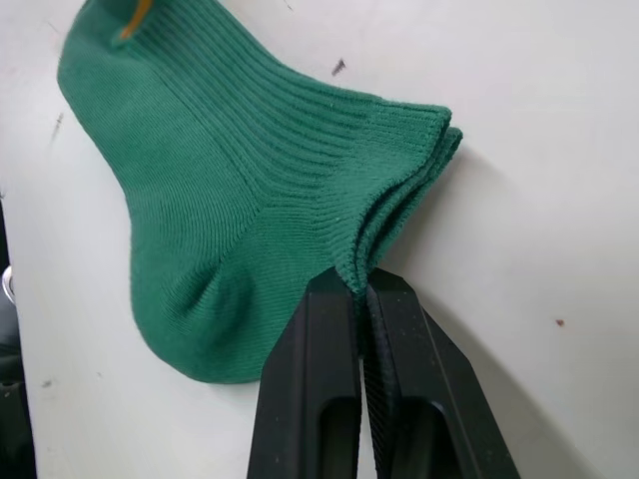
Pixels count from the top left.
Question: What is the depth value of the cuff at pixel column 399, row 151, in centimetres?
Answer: 9.4 centimetres

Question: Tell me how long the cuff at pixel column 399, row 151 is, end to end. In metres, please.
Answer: 0.042 metres

